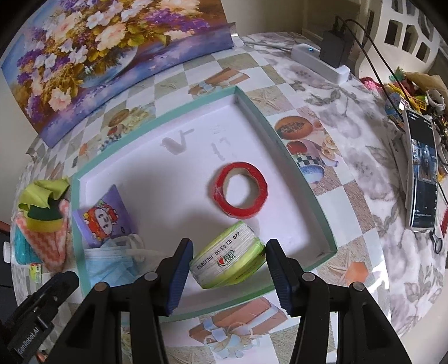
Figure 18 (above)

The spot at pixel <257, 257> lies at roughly 4 inches from the camera.
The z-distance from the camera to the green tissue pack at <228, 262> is 4 inches.
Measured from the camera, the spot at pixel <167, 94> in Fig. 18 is 11 inches away.
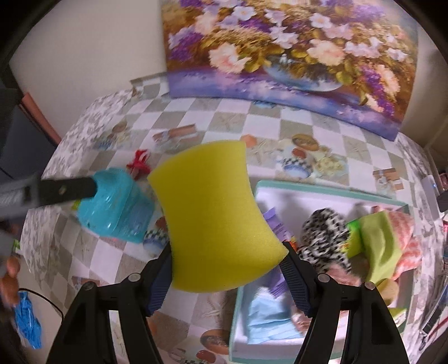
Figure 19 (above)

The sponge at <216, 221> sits 4 inches from the camera.
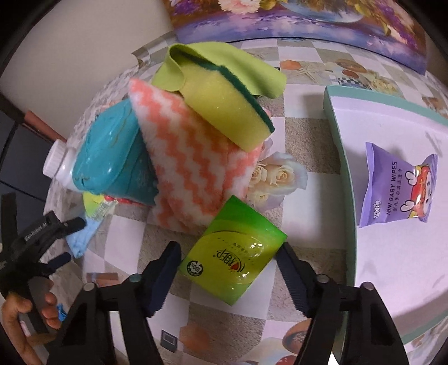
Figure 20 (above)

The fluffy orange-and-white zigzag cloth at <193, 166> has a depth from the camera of 5 inches.
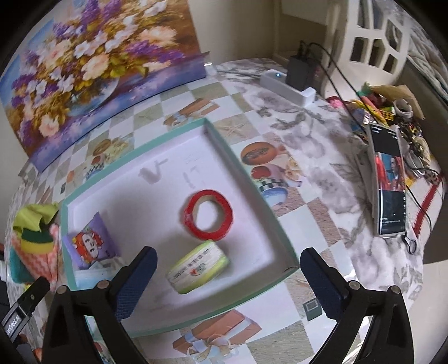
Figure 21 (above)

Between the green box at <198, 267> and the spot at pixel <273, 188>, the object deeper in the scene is the spot at pixel <273, 188>.
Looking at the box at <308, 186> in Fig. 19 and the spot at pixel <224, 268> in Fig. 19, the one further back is the box at <308, 186> in Fig. 19.
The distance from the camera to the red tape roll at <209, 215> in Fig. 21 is 8 inches.
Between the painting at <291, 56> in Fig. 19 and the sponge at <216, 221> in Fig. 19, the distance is 14 inches.
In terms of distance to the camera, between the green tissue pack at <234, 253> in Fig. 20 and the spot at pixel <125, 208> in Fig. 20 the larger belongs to the spot at pixel <125, 208> in Fig. 20.
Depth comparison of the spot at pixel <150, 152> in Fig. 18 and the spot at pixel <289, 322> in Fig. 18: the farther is the spot at pixel <150, 152> in Fig. 18.
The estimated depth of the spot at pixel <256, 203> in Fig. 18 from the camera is 6 inches.
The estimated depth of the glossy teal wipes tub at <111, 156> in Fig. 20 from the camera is 3 inches.
